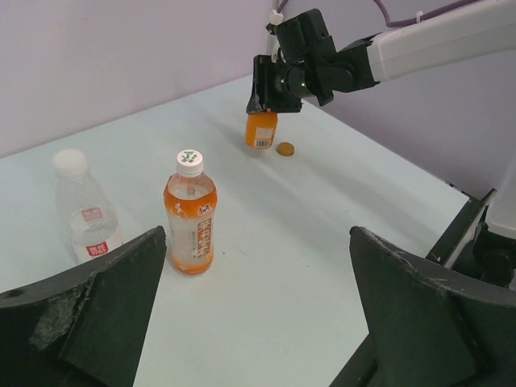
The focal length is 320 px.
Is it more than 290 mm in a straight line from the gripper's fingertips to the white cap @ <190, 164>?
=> No
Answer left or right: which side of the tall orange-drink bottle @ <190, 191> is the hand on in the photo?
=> Right
